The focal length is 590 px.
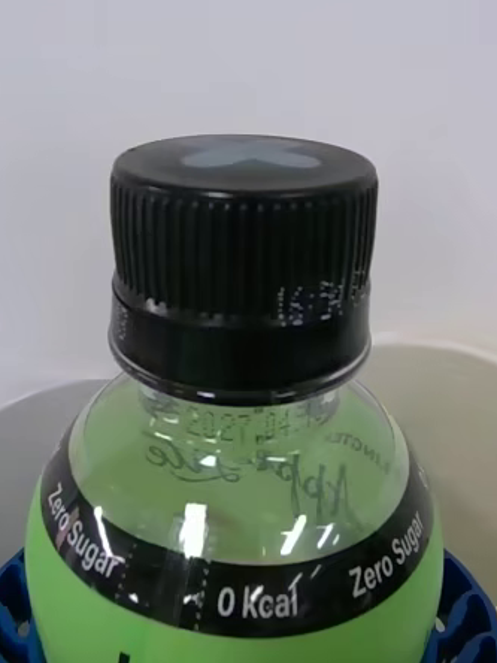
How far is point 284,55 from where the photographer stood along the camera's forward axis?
0.32m

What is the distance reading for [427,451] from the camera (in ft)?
1.30

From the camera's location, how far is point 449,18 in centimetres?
28.9

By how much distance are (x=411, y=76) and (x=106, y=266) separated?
0.767ft

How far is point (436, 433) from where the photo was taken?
0.39 m

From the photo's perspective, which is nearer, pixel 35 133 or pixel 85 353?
pixel 35 133

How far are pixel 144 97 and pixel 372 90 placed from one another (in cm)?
13.4

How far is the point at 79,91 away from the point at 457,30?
220 millimetres

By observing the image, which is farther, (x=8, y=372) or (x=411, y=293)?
(x=8, y=372)

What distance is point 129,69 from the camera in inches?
13.60

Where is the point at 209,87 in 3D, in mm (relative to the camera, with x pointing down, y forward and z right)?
(-140, 336, -22)

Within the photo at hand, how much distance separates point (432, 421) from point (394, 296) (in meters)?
0.09

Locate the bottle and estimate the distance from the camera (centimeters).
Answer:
[235, 572], 7.3 centimeters

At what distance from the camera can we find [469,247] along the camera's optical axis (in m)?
0.34

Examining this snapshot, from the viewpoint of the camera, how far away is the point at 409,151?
0.32 m

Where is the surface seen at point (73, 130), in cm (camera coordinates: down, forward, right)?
(-13.0, 37.5, -11.3)

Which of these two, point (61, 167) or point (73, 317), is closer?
point (61, 167)

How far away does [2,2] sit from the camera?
1.138 ft
